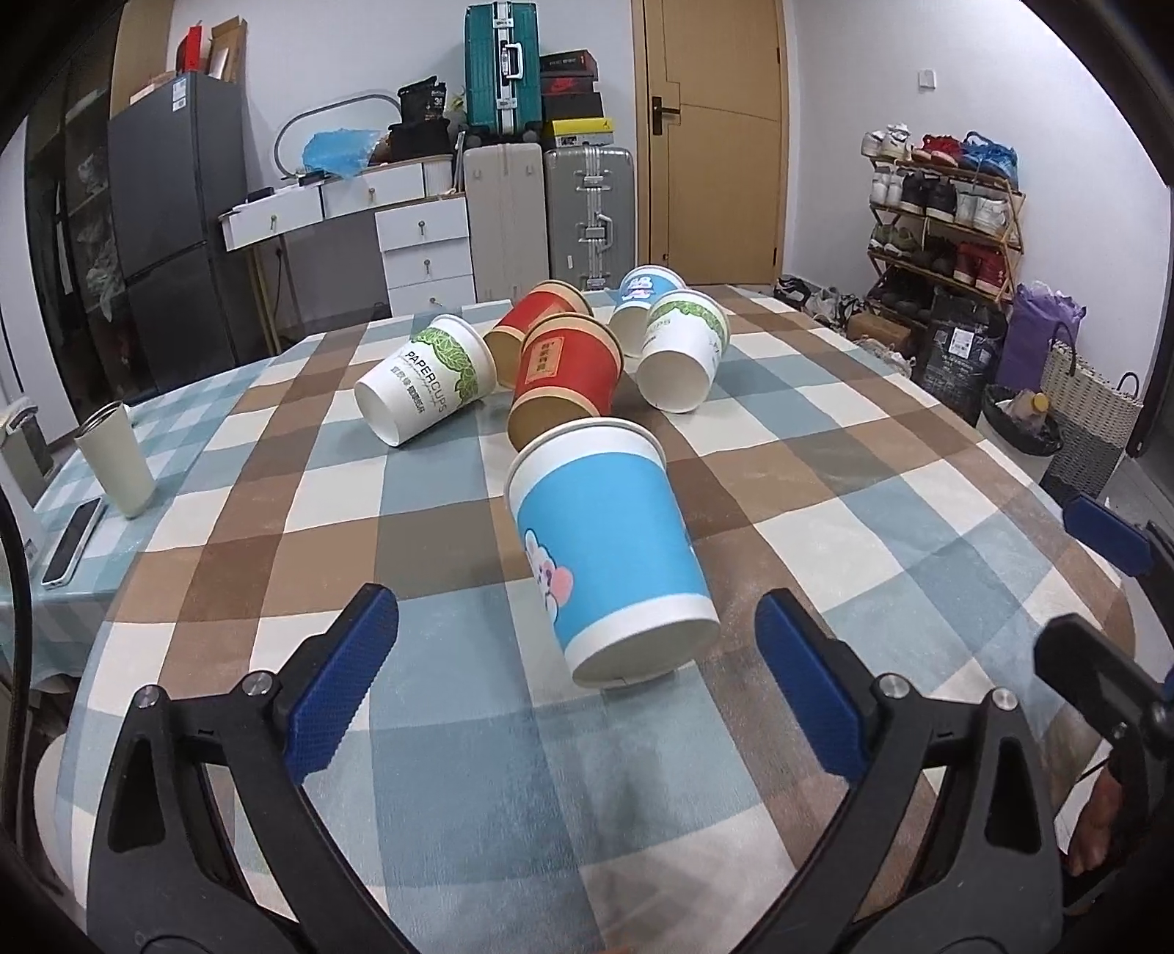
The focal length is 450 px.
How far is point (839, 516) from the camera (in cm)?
24.7
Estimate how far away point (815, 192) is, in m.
2.139
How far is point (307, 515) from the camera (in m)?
0.262
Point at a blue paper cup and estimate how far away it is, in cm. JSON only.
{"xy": [593, 505], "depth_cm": 16.9}
